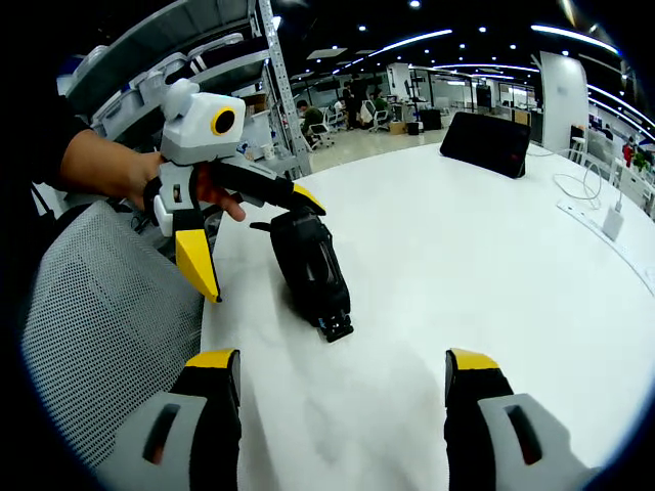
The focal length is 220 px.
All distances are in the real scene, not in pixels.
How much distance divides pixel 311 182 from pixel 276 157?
2.342 ft

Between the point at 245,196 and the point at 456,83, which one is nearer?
the point at 245,196

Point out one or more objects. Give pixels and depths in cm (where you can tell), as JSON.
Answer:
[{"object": "tape measure", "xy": [311, 265], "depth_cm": 16.0}, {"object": "mesh chair", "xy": [112, 339]}]

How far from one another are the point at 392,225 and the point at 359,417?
0.230 m

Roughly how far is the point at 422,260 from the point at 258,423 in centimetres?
22.1

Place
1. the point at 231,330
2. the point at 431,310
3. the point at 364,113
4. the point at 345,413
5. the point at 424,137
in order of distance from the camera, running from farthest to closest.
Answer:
the point at 364,113 > the point at 424,137 > the point at 231,330 > the point at 431,310 > the point at 345,413

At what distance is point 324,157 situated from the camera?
10.989ft

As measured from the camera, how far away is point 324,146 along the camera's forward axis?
3943 millimetres

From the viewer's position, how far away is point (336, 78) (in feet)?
14.752

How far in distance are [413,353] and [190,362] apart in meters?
0.161

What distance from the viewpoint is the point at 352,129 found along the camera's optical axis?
15.460 ft

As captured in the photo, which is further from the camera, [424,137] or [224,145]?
[424,137]

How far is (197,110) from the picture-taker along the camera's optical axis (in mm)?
122

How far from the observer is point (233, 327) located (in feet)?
0.659

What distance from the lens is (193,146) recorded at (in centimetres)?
14.0

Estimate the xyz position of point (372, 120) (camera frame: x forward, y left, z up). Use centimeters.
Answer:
(418.4, -80.5, 292.7)

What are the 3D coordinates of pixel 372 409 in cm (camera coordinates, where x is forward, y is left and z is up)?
(12.1, -2.5, -11.0)

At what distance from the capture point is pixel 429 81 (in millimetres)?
3910
